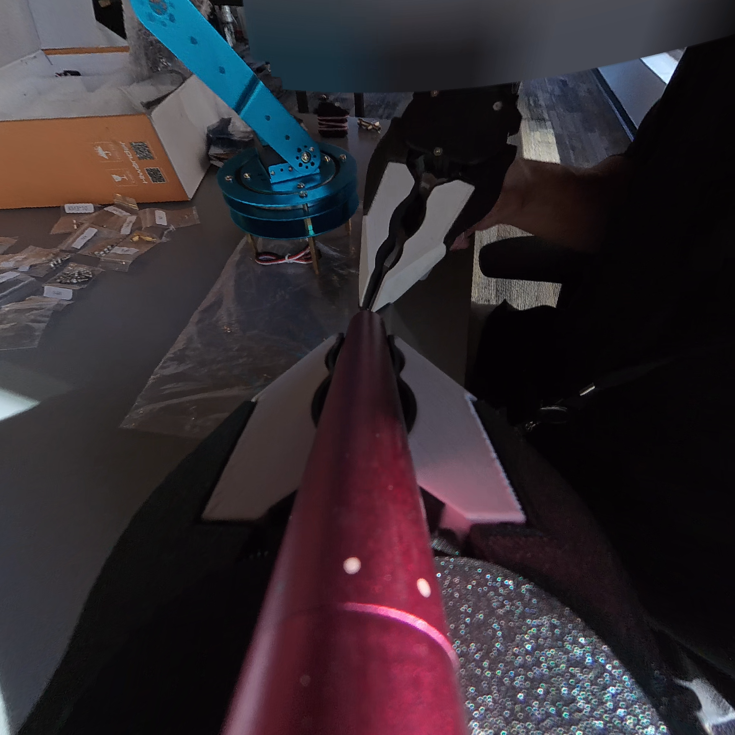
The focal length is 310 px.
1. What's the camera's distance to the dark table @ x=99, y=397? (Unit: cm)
22.6 cm.
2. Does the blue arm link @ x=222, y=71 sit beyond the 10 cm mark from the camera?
Yes.
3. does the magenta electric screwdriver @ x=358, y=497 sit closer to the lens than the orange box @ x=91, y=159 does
Yes.
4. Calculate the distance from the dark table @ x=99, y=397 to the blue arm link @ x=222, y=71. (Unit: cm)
23.4 cm.
